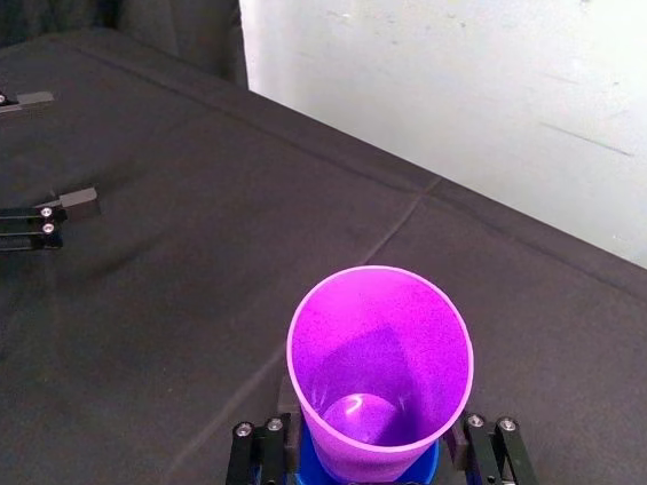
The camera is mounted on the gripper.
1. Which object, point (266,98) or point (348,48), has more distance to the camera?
Point (348,48).
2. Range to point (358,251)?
About 0.374 meters.
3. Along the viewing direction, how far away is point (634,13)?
About 0.477 meters.
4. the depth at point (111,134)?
About 0.486 meters.
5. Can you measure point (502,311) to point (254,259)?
About 0.196 meters.
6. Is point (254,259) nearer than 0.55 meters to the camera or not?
Yes.
